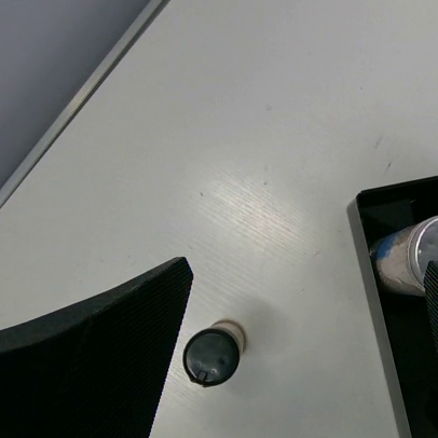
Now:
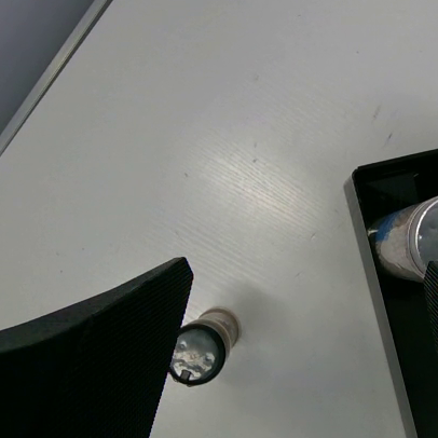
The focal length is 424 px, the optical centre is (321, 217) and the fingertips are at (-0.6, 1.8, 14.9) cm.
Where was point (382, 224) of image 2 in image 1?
[383, 244]
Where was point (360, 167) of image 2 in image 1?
[364, 191]
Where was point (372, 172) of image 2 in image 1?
[374, 196]
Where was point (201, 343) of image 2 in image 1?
[217, 346]
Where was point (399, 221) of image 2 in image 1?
[399, 240]
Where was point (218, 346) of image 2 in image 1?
[233, 350]
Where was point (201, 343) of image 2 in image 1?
[216, 346]
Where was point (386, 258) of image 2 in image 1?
[387, 274]
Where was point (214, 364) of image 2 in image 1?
[228, 366]
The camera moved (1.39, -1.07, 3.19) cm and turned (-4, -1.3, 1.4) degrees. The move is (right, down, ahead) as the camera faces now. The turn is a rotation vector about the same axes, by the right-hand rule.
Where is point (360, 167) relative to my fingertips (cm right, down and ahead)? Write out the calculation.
In image 1: (364, 191)
Lens distortion: small, but there's too little parallax to triangulate reliably
Depth ≈ 35.5 cm
Right of the camera = (x - centre x) · depth / focal length = (360 - 321) · 35.5 / 424 = 3.3 cm
Down from the camera = (y - centre y) · depth / focal length = (167 - 217) · 35.5 / 424 = -4.2 cm
From the fingertips = (right, down, depth) - fingertips = (3.3, -4.2, 35.5) - (-0.6, 1.8, 14.9) = (3.9, -6.0, 20.6) cm
Between the fingers? no
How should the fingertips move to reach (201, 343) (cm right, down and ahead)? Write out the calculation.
In image 1: (217, 346)
Lens distortion: small
Without the rotation = (217, 346) rotated by (4, 1.3, -1.4) degrees = (232, 316)
Shift in x = 232 - 201 = 31 px
Pixels from centre = 232 - 321 = -89 px
Depth = (focal length · move right - pixels from centre · move ahead) / shift = (424 · 1.39 - (-89) · 3.19) / 31 = (589.36 - (-283.91)) / 31 = 873.27 / 31 = 28.2 cm
Right of the camera ≈ -8.1 cm
Down from the camera ≈ 8.5 cm
From the fingertips = (right, down, depth) - fingertips = (-8.1, 8.5, 28.2) - (-0.6, 1.8, 14.9) = (-7.5, 6.7, 13.3) cm
Between the fingers? no
